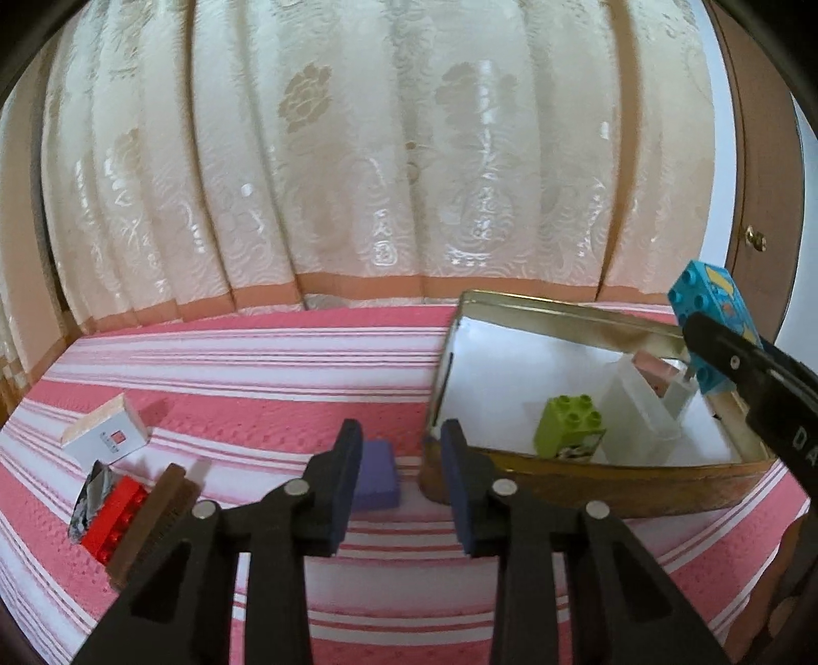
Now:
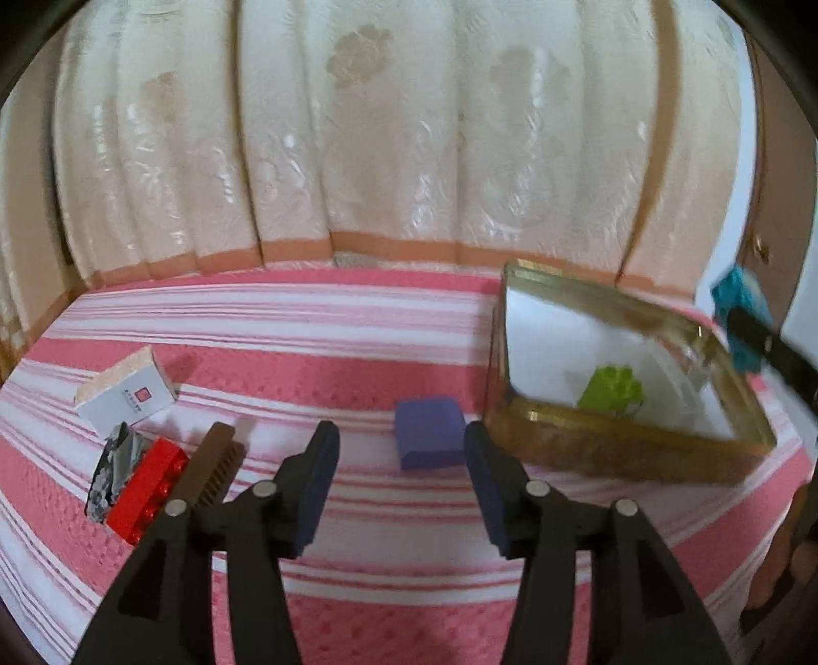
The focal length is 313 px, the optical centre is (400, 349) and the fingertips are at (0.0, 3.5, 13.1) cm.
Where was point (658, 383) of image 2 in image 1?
[623, 408]
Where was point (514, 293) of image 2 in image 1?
[472, 321]
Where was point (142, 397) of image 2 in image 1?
[117, 439]
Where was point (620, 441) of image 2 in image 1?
[572, 482]
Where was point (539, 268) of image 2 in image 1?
[504, 292]
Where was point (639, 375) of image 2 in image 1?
[600, 402]
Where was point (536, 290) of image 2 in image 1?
[498, 317]
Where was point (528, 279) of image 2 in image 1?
[488, 306]
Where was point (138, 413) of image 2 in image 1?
[115, 453]
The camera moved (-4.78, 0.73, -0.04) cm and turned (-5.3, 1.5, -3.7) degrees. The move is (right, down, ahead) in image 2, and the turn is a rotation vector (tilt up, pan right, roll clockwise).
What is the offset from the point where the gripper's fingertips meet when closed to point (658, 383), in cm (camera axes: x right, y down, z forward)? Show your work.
Same point in image 1: (623, 408)
Lens distortion: too large to triangulate
Depth ≈ 16.9 cm
Right of the camera ≈ 18.8 cm
Down from the camera ≈ 2.5 cm
From the fingertips = (right, down, depth) - fingertips = (18.8, 2.5, 16.9) - (0.0, 3.5, 13.1) = (18.8, -1.0, 3.8) cm
Between the fingers? no
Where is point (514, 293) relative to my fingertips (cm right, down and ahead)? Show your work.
Same point in image 1: (472, 321)
Lens distortion: too large to triangulate
Depth ≈ 31.0 cm
Right of the camera ≈ 12.0 cm
Down from the camera ≈ -5.9 cm
From the fingertips = (right, down, depth) - fingertips = (12.0, -5.9, 31.0) - (0.0, 3.5, 13.1) = (12.0, -9.4, 17.9) cm
Between the fingers? no
